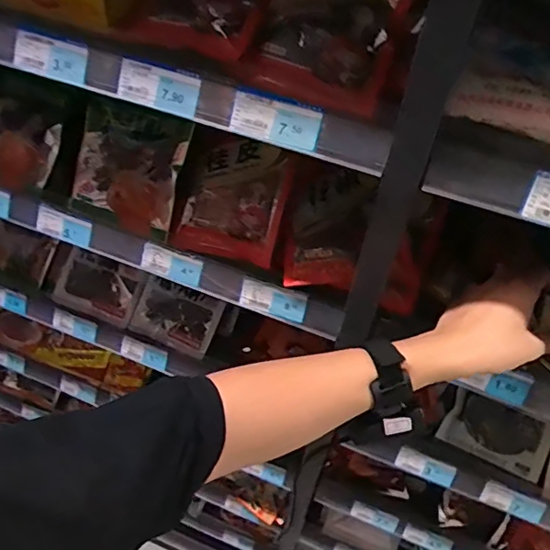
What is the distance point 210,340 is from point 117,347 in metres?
0.14

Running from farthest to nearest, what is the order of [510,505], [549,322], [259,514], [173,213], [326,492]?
1. [259,514]
2. [326,492]
3. [510,505]
4. [173,213]
5. [549,322]

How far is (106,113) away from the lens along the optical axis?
1.917 ft

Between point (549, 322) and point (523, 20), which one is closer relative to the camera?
point (523, 20)

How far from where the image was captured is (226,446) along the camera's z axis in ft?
1.34

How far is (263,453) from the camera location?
43.3 centimetres

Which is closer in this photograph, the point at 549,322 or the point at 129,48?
the point at 129,48

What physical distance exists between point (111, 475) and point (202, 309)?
46.6cm

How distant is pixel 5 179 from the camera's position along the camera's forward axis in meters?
0.66

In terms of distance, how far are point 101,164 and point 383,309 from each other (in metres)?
0.36

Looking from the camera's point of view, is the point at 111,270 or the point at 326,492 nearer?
the point at 111,270

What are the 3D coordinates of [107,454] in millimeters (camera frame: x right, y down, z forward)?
(-105, 113, 332)

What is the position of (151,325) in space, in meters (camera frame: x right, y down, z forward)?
(-0.183, 0.075, 0.781)

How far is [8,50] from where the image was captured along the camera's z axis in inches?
17.52

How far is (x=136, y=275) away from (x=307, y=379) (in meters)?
0.45

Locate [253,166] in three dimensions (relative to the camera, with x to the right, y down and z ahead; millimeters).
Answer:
(-24, -124, 602)

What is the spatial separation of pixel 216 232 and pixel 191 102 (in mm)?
185

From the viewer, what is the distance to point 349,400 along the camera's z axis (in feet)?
1.45

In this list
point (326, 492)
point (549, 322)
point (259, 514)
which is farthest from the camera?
point (259, 514)

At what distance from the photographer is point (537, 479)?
0.67 m

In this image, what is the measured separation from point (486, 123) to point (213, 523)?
1087 mm

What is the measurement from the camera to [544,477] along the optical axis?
2.183ft

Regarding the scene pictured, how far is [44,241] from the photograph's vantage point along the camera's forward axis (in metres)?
0.77
